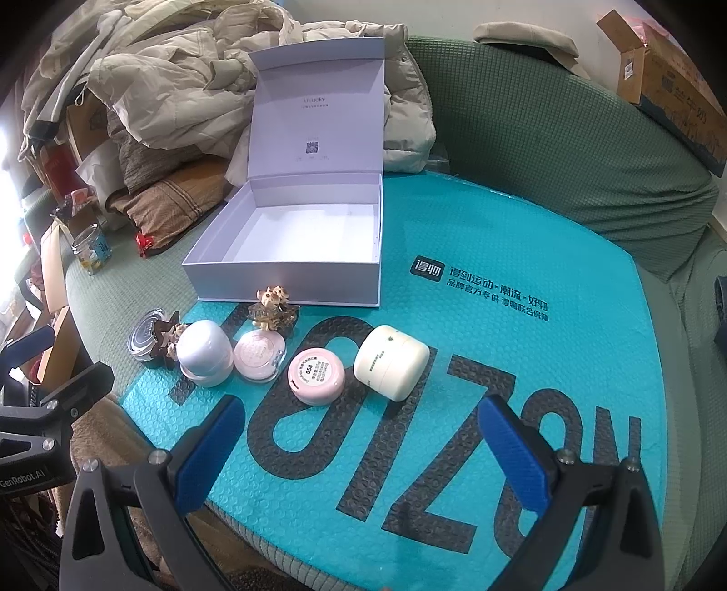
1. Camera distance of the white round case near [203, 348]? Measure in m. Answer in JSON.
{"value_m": 0.201}
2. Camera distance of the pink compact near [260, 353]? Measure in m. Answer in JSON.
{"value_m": 0.252}
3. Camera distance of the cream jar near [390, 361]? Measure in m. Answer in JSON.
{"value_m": 0.204}
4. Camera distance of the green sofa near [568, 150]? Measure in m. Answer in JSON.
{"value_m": 0.363}
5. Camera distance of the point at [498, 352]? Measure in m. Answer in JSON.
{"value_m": 0.259}
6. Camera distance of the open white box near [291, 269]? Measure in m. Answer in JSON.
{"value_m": 0.261}
